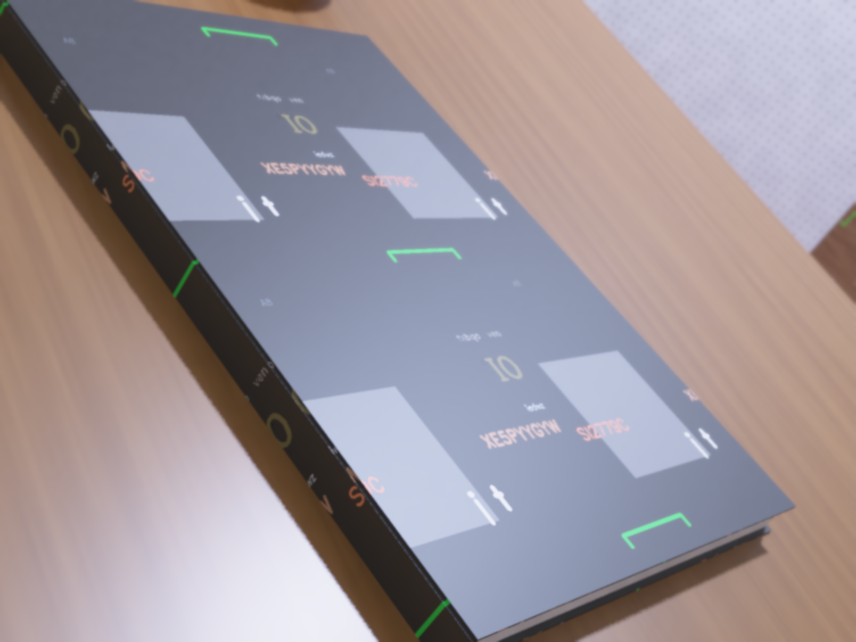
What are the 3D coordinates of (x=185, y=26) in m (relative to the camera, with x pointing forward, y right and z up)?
(0.428, -0.079, 0.097)

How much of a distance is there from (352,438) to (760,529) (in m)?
0.16

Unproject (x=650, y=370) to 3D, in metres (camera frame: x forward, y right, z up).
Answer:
(0.423, 0.072, -0.016)

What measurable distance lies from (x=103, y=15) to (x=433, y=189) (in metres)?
0.12

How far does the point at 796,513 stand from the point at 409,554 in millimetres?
190

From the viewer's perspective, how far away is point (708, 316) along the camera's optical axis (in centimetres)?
51.6

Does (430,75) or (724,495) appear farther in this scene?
(430,75)

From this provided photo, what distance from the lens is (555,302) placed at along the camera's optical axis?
423 millimetres

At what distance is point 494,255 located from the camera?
0.42 meters

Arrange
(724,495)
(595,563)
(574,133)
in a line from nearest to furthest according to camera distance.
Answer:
(595,563), (724,495), (574,133)

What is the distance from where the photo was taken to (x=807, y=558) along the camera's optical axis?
1.358ft

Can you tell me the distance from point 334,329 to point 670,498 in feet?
0.35

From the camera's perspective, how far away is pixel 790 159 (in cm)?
325.7

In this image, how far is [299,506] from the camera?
11.93 inches

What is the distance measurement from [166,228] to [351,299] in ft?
0.18

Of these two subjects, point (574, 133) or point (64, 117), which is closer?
point (64, 117)

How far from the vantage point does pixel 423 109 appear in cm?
48.3

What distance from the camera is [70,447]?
0.28 metres

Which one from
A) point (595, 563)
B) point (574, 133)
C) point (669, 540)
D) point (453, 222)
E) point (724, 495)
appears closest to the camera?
point (595, 563)

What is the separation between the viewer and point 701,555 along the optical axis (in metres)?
0.38

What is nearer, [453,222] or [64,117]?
[64,117]

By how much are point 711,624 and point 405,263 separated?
135 millimetres

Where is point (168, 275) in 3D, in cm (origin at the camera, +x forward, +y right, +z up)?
(33.8, -6.7, 1.2)
